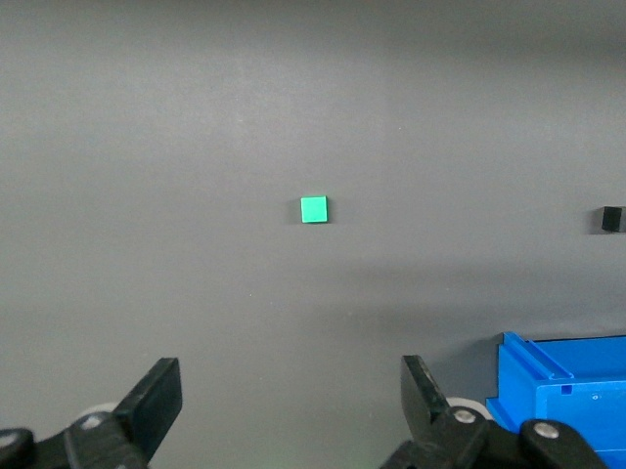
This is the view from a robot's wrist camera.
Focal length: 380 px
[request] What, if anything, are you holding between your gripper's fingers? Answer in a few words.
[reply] Nothing, the gripper is empty.
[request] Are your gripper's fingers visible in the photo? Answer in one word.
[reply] Yes
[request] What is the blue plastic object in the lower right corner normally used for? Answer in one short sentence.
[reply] It is a bin normally used for holding or storing small items.
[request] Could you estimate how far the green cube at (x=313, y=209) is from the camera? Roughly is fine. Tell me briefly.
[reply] 552 millimeters from the camera.
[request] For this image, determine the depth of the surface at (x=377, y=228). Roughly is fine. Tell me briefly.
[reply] 576 millimeters.
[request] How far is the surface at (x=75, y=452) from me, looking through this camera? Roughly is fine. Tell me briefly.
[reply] Around 93 millimeters.
